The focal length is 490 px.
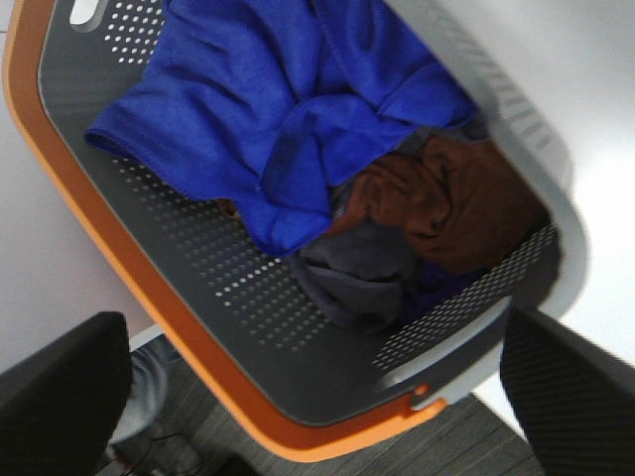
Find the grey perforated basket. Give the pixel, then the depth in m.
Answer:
(190, 279), 0.385 m

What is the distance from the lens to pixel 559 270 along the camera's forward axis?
0.697 feet

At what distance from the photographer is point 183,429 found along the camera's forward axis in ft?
6.682

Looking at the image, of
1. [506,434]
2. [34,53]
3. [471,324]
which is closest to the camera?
[471,324]

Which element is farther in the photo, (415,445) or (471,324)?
(415,445)

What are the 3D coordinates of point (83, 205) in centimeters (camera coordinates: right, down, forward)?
(-17.3, -0.8, 36.8)

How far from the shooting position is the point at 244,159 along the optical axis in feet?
1.335

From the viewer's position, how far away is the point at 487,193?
36.3 cm

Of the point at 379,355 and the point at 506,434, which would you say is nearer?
the point at 379,355

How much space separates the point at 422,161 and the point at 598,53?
0.462ft

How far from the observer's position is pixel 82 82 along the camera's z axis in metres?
0.407

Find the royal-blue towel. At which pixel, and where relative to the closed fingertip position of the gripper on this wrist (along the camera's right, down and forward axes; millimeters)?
(269, 110), offset (-37, -116, 268)

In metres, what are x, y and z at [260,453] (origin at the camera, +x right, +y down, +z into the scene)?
(-0.205, 0.881, 1.831)

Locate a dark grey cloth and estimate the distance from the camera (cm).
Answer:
(357, 273), 40.5 cm

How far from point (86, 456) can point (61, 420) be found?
14 millimetres

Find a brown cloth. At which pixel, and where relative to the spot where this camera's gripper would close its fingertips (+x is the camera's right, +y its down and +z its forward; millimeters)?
(446, 198), offset (101, -45, 255)

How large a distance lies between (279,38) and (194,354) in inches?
9.70

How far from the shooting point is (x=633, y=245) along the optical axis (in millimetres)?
364

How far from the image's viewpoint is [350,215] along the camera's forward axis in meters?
0.408

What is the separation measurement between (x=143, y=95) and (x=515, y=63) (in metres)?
0.294

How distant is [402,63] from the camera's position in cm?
35.5
